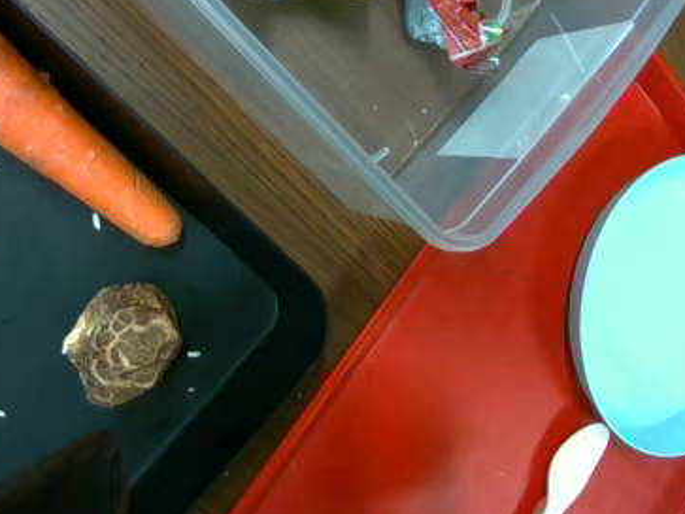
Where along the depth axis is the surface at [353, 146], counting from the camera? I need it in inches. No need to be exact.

7 in

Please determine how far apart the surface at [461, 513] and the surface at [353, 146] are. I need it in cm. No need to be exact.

23 cm

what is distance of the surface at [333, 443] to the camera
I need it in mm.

294 mm

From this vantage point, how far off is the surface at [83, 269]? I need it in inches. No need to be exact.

10 in

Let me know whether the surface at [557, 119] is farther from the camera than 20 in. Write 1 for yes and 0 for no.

0

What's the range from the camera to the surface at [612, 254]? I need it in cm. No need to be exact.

34 cm

